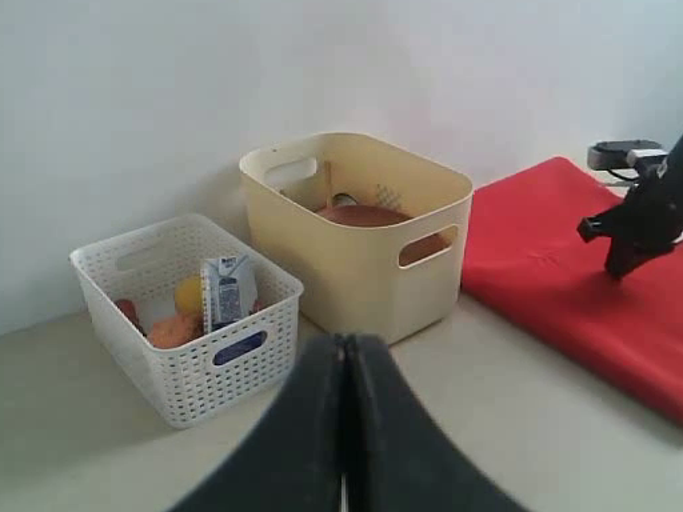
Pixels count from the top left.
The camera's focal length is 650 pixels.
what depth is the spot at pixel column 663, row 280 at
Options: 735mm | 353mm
735mm
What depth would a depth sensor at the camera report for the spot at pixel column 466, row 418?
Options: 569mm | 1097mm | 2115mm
569mm
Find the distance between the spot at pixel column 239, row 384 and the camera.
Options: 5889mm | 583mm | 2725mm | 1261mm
583mm
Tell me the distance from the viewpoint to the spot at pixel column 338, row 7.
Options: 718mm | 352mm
718mm
